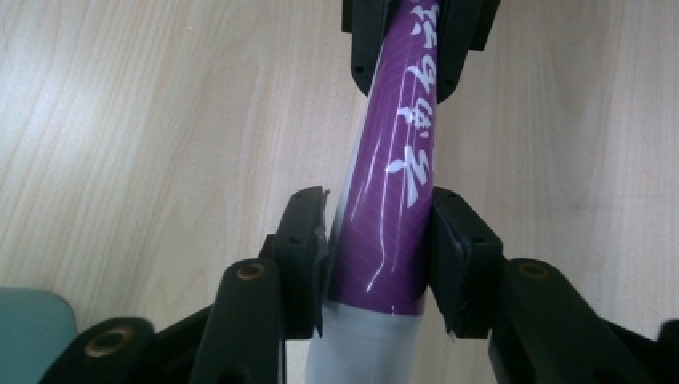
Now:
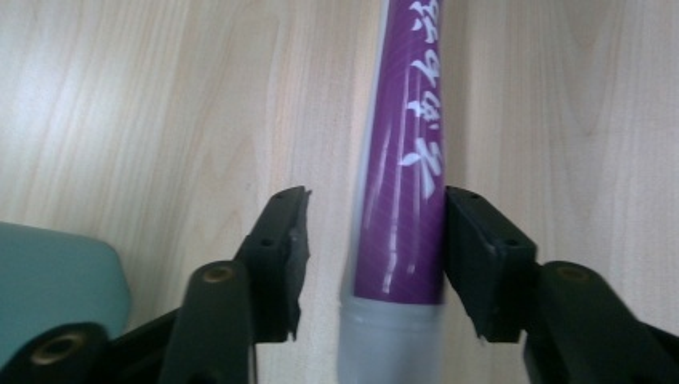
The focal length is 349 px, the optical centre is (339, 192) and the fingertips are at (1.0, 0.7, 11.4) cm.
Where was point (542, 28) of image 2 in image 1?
[530, 90]
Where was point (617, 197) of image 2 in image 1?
[605, 278]
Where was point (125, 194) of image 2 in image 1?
[86, 244]
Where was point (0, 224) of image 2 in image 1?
out of view
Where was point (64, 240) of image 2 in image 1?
[15, 294]
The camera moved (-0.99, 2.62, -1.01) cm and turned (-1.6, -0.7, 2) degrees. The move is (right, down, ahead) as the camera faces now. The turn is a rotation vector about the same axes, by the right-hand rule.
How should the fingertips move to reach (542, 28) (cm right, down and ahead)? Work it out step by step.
Same point in image 1: (530, 90)
Lens distortion: small
Without the rotation = (530, 90) rotated by (1.6, 0.7, -2) degrees = (533, 72)
Disparity in y = 72 - 28 = 44 px
Pixels from centre = 72 - 192 = -120 px
Depth = (focal length * move down - pixels from centre * move ahead) / disparity = (349 * 2.62 - (-120) * (-1.01)) / 44 = (914.38 - 121.2) / 44 = 793.18 / 44 = 18.0 cm
Right of the camera ~ 10.6 cm
Down from the camera ~ -8.6 cm
From the fingertips = (right, down, depth) - fingertips = (10.6, -8.6, 18.0) - (1.0, 0.7, 11.4) = (9.6, -9.3, 6.6) cm
Would closing now pinch that exact spot? no
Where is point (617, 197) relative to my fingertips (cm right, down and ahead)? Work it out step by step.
Same point in image 1: (605, 278)
Lens distortion: small
Without the rotation = (605, 278) rotated by (1.6, 0.7, -2) degrees = (613, 259)
Disparity in y = 259 - 197 = 62 px
Pixels from centre = 259 - 192 = 67 px
Depth = (focal length * move down - pixels from centre * move ahead) / disparity = (349 * 2.62 - 67 * (-1.01)) / 62 = (914.38 - (-67.67)) / 62 = 982.05 / 62 = 15.8 cm
Right of the camera = (x - centre x) * depth / focal length = (617 - 339) * 15.8 / 349 = 12.6 cm
Down from the camera = (y - centre y) * depth / focal length = (197 - 192) * 15.8 / 349 = 0.2 cm
From the fingertips = (right, down, depth) - fingertips = (12.6, 0.2, 15.8) - (1.0, 0.7, 11.4) = (11.6, -0.5, 4.4) cm
Would closing now pinch that exact spot? no
